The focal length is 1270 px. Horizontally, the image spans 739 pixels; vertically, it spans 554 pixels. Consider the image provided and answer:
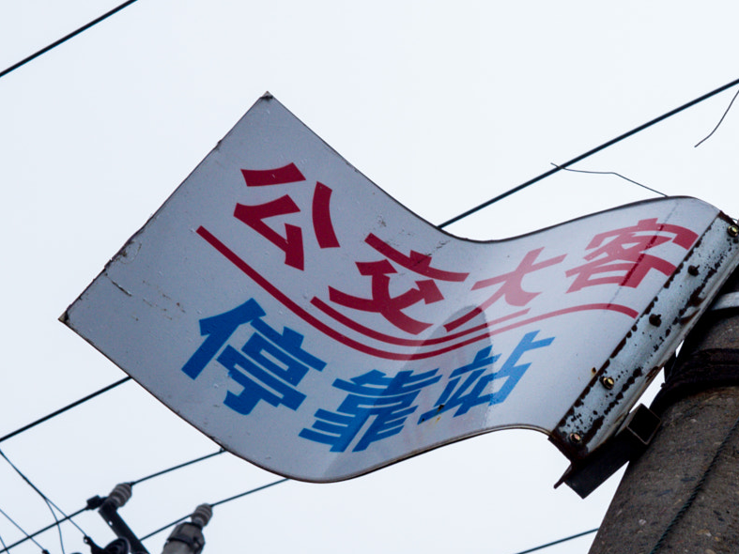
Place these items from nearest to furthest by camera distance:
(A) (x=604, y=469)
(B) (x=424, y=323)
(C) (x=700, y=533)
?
(C) (x=700, y=533)
(A) (x=604, y=469)
(B) (x=424, y=323)

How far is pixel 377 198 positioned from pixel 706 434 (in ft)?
4.92

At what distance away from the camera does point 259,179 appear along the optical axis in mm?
3553

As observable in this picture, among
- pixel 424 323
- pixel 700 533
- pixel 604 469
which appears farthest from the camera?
pixel 424 323

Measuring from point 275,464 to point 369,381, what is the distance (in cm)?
29

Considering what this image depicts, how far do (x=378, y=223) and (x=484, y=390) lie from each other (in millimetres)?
884

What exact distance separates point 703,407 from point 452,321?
2.88 feet

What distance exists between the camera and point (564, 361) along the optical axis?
266 cm

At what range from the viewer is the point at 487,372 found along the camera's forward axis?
2.82 m

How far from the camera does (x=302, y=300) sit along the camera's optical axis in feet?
10.9

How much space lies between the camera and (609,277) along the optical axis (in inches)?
112

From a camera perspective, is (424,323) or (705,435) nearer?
(705,435)

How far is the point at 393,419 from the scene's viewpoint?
116 inches

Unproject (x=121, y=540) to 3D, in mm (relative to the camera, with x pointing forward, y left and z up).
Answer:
(9734, 1817, -1943)

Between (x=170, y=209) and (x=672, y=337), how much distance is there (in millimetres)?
1473

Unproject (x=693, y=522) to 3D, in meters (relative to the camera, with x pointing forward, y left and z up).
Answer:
(2.14, -0.55, -0.42)

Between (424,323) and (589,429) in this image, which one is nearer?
(589,429)

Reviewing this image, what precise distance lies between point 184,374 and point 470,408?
0.86 metres

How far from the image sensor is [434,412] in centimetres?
284

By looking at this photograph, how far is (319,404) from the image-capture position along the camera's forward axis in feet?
10.2

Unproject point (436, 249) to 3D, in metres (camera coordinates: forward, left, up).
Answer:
(3.46, -0.18, 0.08)

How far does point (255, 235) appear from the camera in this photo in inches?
135

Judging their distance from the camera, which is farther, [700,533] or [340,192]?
[340,192]
